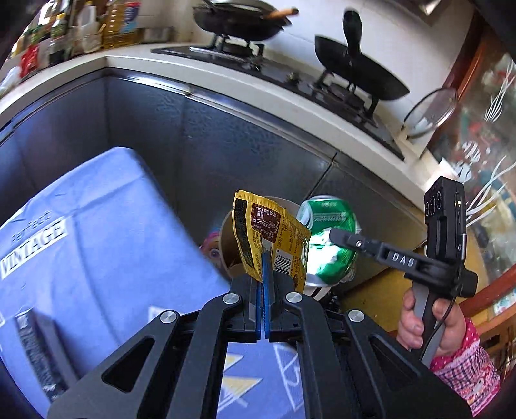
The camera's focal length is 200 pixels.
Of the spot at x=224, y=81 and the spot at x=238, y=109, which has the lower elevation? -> The one that's lower is the spot at x=238, y=109.
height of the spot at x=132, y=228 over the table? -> Measured up from the table, the spot at x=132, y=228 is at 0.0 centimeters.
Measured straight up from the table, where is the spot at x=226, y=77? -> Relative to the table, the height of the spot at x=226, y=77 is 9.1 centimeters.
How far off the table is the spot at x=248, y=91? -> Relative to the table, the height of the spot at x=248, y=91 is 7.9 centimeters.
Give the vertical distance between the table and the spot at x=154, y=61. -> The spot at x=154, y=61 is 8.5 centimeters above the table.
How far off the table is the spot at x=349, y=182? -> The spot at x=349, y=182 is 0.0 centimeters above the table.
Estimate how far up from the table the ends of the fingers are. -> The fingertips are 10.7 centimeters off the table.
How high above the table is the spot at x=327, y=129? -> The spot at x=327, y=129 is 8.0 centimeters above the table.
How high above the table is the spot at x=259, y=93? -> Measured up from the table, the spot at x=259, y=93 is at 8.3 centimeters.
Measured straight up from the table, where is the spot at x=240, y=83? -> Measured up from the table, the spot at x=240, y=83 is at 8.9 centimeters.
